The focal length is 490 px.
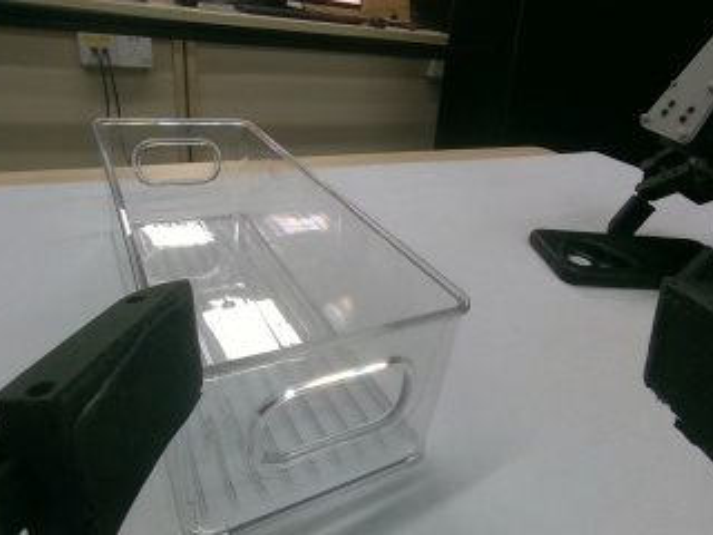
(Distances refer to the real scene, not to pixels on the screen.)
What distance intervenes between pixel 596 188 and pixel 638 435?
1.324 feet

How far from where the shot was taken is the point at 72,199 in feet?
1.244

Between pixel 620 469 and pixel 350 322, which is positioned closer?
pixel 620 469

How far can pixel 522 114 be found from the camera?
1.531 metres

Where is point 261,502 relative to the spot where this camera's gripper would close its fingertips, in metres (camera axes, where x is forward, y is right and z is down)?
(0.051, -0.046, 0.072)

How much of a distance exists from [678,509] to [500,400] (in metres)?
0.081

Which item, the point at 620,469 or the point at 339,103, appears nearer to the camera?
the point at 620,469

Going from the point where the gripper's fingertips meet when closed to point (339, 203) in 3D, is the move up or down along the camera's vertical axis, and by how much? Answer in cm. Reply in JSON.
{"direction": "up", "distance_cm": 3.8}

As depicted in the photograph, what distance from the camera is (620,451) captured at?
0.210 meters

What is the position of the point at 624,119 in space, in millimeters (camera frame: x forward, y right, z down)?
(1184, 677, -374)

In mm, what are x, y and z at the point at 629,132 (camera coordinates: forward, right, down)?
(1179, 685, -339)

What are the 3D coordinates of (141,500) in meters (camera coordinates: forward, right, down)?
(0.178, -0.078, 0.085)

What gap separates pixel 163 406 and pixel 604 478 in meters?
0.191

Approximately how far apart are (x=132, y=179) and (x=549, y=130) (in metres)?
1.375

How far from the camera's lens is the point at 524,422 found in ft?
0.724

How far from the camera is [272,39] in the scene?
1146mm

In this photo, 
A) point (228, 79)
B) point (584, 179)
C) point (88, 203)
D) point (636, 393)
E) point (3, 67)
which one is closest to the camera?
point (636, 393)

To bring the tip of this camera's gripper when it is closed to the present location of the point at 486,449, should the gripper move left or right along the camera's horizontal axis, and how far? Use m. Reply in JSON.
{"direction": "right", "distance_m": 0.042}

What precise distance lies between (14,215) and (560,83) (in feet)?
4.612

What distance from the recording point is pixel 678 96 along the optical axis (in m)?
0.324

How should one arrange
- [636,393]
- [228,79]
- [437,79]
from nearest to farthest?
[636,393]
[228,79]
[437,79]

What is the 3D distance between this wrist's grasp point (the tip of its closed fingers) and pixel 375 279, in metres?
0.103

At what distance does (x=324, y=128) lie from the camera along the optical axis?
1.788 m

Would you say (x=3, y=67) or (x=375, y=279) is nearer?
(x=375, y=279)

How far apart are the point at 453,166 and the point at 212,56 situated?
118.4cm

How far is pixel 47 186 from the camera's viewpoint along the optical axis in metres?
0.394

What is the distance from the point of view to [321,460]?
0.548 feet
